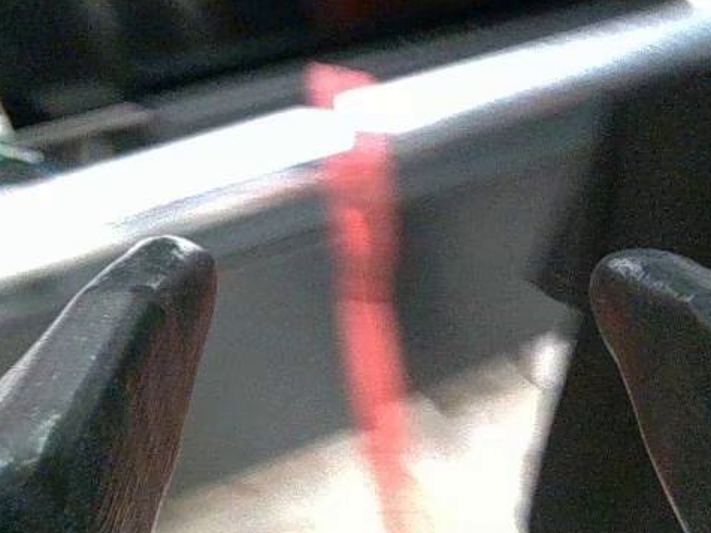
Looking at the spot at pixel x=439, y=496 and the spot at pixel x=66, y=323, the one further back is the spot at pixel x=439, y=496.
Between the spot at pixel x=230, y=499 and the spot at pixel x=67, y=412, the one more in the foreground is the spot at pixel x=67, y=412.
Of the spot at pixel x=115, y=390 and the spot at pixel x=311, y=496, the camera is closer to the spot at pixel x=115, y=390.
